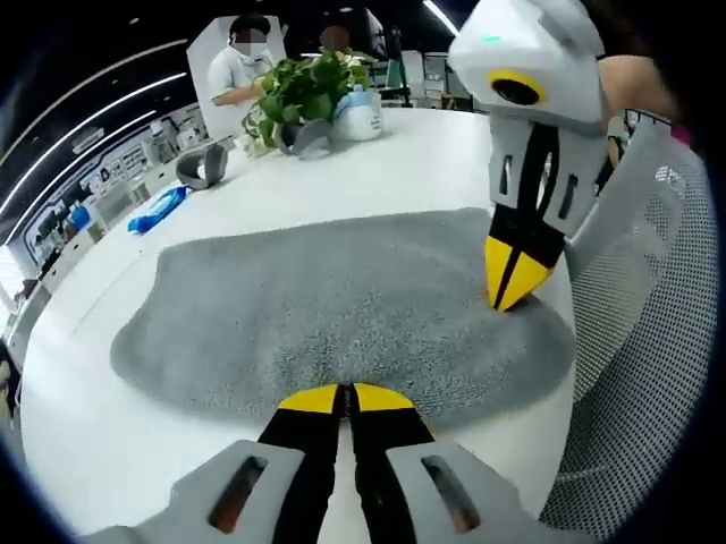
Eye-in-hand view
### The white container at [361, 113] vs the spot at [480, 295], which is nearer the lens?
spot at [480, 295]

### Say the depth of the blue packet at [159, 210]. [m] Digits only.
0.411

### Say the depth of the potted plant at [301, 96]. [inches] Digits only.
17.9

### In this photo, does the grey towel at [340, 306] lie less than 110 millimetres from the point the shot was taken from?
no

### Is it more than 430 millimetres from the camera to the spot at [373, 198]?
no

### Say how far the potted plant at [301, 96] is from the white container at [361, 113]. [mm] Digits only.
157

